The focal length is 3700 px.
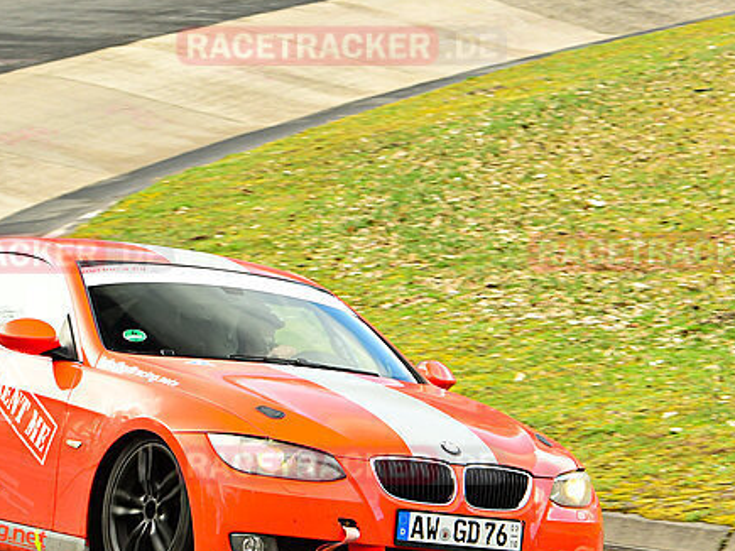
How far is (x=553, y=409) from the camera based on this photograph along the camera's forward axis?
76.3ft

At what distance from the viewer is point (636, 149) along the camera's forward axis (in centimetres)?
3530

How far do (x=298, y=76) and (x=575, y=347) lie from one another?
20633 mm

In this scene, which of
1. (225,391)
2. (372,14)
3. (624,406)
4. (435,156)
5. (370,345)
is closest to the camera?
(225,391)

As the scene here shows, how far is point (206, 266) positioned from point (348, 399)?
2.53 meters

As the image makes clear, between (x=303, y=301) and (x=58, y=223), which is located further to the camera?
(x=58, y=223)

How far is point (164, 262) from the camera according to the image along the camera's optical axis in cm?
1704

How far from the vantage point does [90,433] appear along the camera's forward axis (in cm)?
1475

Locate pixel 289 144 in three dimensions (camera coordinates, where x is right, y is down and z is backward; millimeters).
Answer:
(-823, -1386, -39160)

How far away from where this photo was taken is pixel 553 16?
5060 centimetres

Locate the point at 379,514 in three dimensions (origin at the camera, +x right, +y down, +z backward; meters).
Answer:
(0.04, 0.90, -13.96)

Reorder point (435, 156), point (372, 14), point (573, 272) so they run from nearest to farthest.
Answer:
1. point (573, 272)
2. point (435, 156)
3. point (372, 14)

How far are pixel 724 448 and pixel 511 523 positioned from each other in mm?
6820

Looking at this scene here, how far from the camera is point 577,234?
3098 cm

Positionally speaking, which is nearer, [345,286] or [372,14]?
[345,286]

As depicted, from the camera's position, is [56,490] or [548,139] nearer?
[56,490]

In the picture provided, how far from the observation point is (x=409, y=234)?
31614 mm

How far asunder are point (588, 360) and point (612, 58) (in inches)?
738

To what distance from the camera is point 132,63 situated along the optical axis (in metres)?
45.5

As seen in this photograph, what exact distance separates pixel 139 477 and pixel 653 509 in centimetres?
545

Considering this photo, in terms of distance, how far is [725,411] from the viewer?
22682 millimetres

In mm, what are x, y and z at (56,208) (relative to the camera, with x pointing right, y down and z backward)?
(-2967, -637, -35299)

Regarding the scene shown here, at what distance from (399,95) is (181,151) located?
15.5ft
